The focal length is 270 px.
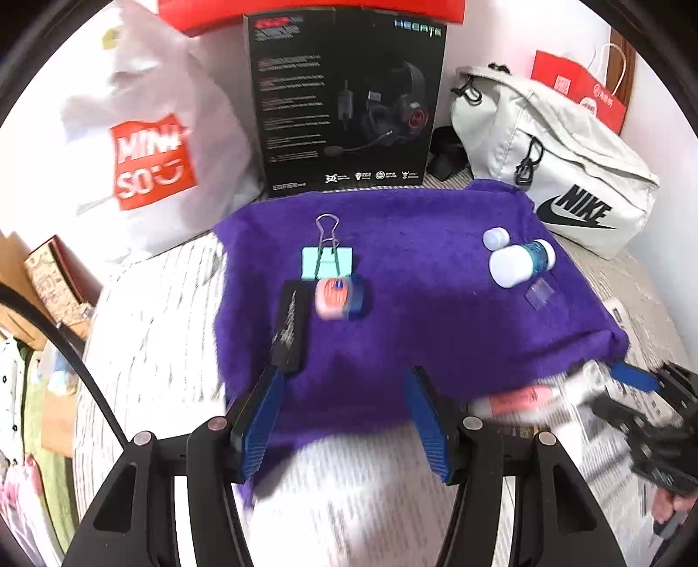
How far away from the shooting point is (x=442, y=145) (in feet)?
1.158

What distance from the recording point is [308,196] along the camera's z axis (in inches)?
9.69

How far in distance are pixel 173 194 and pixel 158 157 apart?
1.74 inches

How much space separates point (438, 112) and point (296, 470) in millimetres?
484

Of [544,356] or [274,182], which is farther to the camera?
[274,182]

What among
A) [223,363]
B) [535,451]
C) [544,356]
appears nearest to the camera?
[535,451]

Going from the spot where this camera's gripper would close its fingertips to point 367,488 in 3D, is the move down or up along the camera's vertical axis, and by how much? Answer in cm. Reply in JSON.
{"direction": "down", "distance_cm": 8.1}

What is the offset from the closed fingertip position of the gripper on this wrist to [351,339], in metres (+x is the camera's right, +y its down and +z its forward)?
(0.005, -0.008, 0.064)

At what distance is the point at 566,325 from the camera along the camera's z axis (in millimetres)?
199

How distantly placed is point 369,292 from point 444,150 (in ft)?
0.983

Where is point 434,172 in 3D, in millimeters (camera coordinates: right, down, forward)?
(136, -197, 354)

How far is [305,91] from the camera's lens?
20.9 cm

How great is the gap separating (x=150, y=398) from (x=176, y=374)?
33mm

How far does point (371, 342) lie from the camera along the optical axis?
192 millimetres

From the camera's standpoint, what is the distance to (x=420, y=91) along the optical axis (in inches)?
8.79

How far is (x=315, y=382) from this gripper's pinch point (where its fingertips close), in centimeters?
5.2

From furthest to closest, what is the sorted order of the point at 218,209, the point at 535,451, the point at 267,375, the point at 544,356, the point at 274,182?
the point at 274,182, the point at 218,209, the point at 544,356, the point at 267,375, the point at 535,451

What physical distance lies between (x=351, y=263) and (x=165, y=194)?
0.188m

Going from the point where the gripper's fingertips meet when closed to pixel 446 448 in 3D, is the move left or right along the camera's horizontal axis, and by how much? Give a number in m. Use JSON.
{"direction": "right", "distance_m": 0.030}

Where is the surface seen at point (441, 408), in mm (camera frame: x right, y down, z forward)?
(34, 37, 84)

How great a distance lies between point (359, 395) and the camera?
169mm

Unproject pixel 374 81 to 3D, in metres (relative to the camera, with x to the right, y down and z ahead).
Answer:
(0.032, -0.234, 0.209)

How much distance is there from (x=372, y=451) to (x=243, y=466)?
11.1 centimetres

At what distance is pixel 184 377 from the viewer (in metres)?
0.177

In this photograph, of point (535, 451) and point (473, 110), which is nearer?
point (535, 451)

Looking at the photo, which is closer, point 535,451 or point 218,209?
point 535,451

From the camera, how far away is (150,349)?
18.9cm
